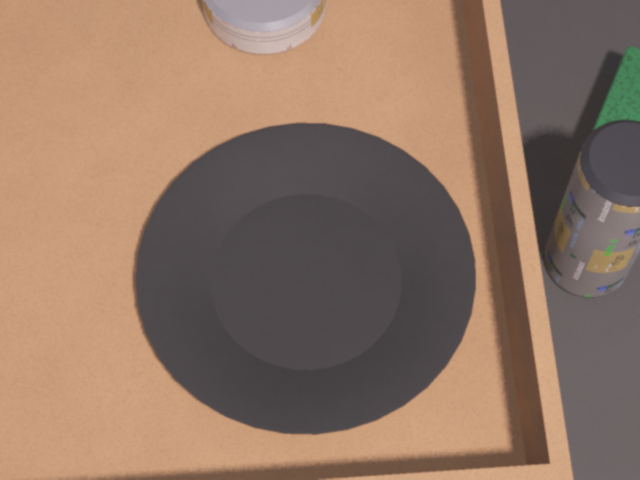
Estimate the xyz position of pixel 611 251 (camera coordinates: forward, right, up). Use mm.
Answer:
(734, 166, -7)

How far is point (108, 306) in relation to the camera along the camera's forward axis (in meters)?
0.80

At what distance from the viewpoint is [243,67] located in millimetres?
869

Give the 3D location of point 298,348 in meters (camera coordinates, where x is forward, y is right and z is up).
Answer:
(0.780, -0.013, -0.066)

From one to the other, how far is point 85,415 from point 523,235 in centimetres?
27.9

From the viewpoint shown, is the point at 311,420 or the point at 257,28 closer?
the point at 311,420

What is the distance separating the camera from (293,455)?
29.75 inches

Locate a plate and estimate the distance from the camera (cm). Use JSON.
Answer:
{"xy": [306, 278], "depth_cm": 79.9}

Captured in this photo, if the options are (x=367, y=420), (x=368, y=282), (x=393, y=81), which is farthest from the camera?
(x=393, y=81)

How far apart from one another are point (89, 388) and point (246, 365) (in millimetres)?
95

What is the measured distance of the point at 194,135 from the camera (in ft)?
2.78

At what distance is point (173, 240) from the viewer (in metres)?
0.80

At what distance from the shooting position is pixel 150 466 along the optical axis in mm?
753

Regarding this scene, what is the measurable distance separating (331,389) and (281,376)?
0.103ft

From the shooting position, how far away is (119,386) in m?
0.77

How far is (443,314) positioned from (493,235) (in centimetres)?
7.0

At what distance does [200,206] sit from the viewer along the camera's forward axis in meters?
0.81

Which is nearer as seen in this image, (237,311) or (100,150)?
(237,311)
